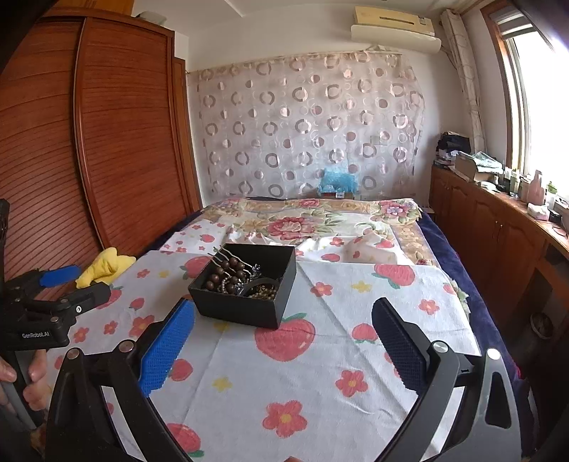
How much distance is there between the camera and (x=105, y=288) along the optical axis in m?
0.14

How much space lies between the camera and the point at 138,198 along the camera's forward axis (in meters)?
0.95

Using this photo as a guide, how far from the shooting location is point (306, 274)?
377 millimetres

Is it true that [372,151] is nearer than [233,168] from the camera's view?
Yes

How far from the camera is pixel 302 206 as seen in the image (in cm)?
141.5

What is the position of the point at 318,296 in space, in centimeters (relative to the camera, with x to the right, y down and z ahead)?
(5.3, 8.7, 32.7)

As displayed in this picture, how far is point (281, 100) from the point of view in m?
1.77

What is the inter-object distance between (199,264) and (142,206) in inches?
32.63

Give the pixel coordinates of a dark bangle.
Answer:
(260,281)

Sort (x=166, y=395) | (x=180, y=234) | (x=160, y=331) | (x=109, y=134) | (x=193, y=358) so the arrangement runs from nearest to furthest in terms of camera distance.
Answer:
(x=160, y=331)
(x=166, y=395)
(x=193, y=358)
(x=109, y=134)
(x=180, y=234)

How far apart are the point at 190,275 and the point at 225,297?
0.576 ft

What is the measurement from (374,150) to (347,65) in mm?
879

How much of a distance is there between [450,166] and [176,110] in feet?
7.19

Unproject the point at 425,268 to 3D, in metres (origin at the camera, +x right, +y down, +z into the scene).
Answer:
(0.265, 0.054, 0.346)

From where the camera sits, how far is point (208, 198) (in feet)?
7.82

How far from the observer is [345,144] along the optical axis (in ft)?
6.15

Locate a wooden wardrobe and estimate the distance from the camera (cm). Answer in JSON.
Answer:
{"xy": [125, 142], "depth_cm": 79.7}

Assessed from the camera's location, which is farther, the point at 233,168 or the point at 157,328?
the point at 233,168

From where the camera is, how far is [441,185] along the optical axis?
158.2 centimetres
